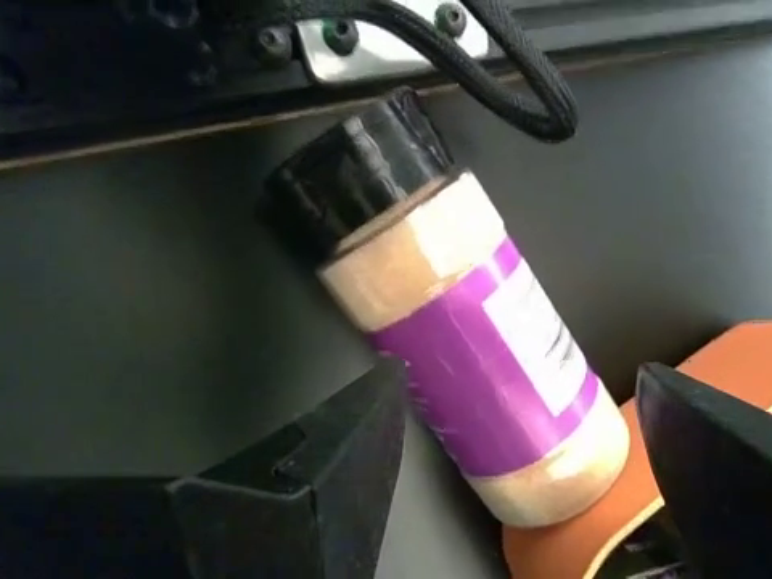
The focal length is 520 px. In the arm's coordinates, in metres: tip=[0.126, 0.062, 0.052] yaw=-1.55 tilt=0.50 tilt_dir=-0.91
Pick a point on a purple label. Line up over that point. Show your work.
Purple label: pixel (505, 383)
Spot straight below the gripper: (471, 369)
Gap right in the picture ~ 0.009 m
Gap up in the picture ~ -0.003 m
Picture right, in the arm's axes = (cos(yaw), sin(yaw)) = (cos(-1.55), sin(-1.55)) = (0.021, -1.000)
Picture up, in the arm's axes = (-sin(yaw), cos(yaw)) = (1.000, 0.021)
Move = gap right * picture right + gap up * picture up = 0.009 * (0.021, -1.000) + (-0.003) * (1.000, 0.021) = (-0.003, -0.009) m
New position = tip + move = (0.126, 0.062) + (-0.003, -0.009) = (0.123, 0.053) m
Distance to move = sqrt((-0.003)**2 + (-0.009)**2) = 0.009 m
Already lined up (within 0.02 m)? 0.009 < 0.02, so yes
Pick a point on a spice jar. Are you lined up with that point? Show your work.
Spice jar: pixel (390, 216)
Spot straight below the gripper: (471, 369)
Gap right in the picture ~ -0.019 m
Gap up in the picture ~ 0.037 m
Picture right, in the arm's axes = (cos(yaw), sin(yaw)) = (cos(-1.55), sin(-1.55)) = (0.021, -1.000)
Picture up, in the arm's axes = (-sin(yaw), cos(yaw)) = (1.000, 0.021)
Move = gap right * picture right + gap up * picture up = -0.019 * (0.021, -1.000) + 0.037 * (1.000, 0.021) = (0.037, 0.020) m
New position = tip + move = (0.126, 0.062) + (0.037, 0.020) = (0.163, 0.082) m
Distance to move = sqrt(0.037**2 + 0.020**2) = 0.042 m
Lined up (within 0.02 m)? 0.042 >= 0.02, so no
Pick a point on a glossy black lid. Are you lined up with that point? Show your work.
Glossy black lid: pixel (362, 168)
Spot straight below the gripper: (471, 369)
Gap right in the picture ~ -0.025 m
Gap up in the picture ~ 0.049 m
Picture right, in the arm's axes = (cos(yaw), sin(yaw)) = (cos(-1.55), sin(-1.55)) = (0.021, -1.000)
Picture up, in the arm's axes = (-sin(yaw), cos(yaw)) = (1.000, 0.021)
Move = gap right * picture right + gap up * picture up = -0.025 * (0.021, -1.000) + 0.049 * (1.000, 0.021) = (0.048, 0.026) m
New position = tip + move = (0.126, 0.062) + (0.048, 0.026) = (0.174, 0.088) m
Distance to move = sqrt(0.048**2 + 0.026**2) = 0.055 m
Lined up (within 0.02 m)? 0.055 >= 0.02, so no
